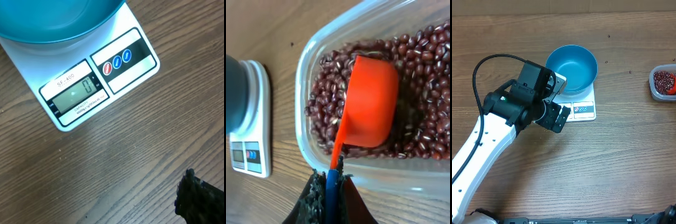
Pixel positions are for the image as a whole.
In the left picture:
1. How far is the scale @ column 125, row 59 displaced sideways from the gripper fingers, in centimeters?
4.9 cm to the right.
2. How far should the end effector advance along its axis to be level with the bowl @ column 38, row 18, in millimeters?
183 mm.
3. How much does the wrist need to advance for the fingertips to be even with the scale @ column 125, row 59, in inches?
7.1 in.
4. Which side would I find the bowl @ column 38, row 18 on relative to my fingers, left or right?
Left.
